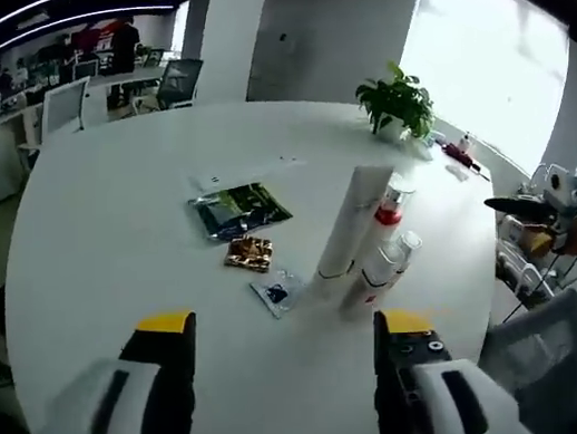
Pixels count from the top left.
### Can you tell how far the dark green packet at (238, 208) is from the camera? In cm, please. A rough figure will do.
41 cm.

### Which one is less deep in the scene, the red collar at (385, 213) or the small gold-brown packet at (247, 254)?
The red collar.

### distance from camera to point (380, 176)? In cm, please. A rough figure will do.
22 cm.

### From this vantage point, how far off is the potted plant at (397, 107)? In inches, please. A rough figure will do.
33 in.

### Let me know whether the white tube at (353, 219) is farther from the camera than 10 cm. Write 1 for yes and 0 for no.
1

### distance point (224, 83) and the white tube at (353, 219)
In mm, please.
2885 mm.

